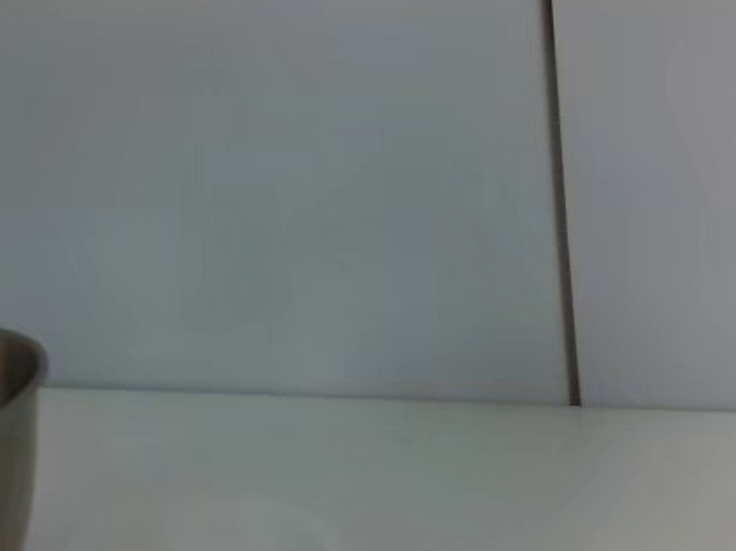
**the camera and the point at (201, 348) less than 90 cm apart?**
Yep.

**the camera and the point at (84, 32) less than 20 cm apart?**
Nope.

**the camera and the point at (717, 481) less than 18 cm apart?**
Nope.

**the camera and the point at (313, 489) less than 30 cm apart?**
Nope.

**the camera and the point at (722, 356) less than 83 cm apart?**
Yep.

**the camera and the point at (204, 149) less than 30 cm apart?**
Nope.

